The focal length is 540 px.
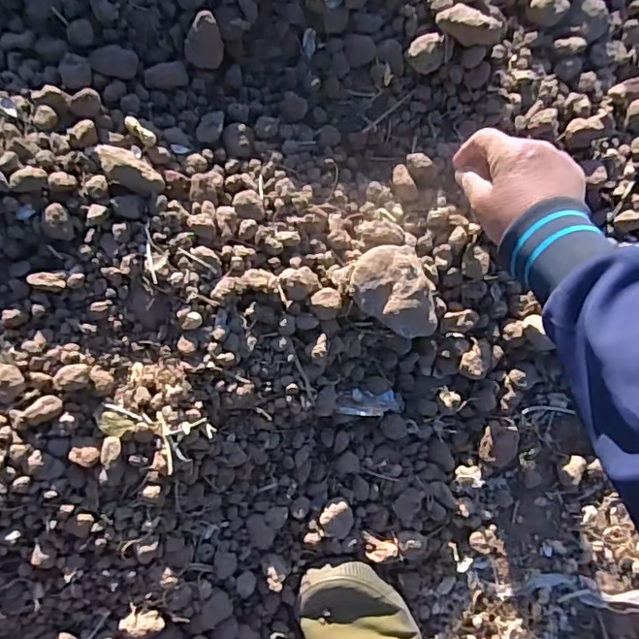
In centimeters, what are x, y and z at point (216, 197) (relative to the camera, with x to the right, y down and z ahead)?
(-8.2, -9.7, 43.3)

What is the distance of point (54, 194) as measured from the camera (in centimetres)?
39.5

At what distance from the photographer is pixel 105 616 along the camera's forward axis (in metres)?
0.419

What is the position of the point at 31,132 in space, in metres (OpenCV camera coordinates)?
(-0.209, -0.135, 0.398)

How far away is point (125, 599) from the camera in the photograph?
421 mm

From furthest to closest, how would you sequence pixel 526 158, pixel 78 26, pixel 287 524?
1. pixel 287 524
2. pixel 78 26
3. pixel 526 158

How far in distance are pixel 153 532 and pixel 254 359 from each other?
0.156 metres

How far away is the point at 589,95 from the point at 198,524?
503 mm

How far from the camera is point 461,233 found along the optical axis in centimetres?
47.4

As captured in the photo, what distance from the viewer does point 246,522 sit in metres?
0.455

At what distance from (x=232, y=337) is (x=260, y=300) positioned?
0.038m

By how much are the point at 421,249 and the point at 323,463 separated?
207mm

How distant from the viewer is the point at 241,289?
41.9 centimetres

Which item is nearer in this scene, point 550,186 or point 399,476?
point 550,186

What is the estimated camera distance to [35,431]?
39.1 cm

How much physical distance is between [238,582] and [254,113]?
0.398 m

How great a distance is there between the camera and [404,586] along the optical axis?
498 mm

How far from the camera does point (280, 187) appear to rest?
0.445 meters

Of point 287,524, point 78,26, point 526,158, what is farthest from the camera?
point 287,524

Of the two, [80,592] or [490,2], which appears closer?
[80,592]

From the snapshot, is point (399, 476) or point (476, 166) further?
point (399, 476)

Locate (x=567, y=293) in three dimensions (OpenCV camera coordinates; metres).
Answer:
(0.152, -0.016, 0.332)
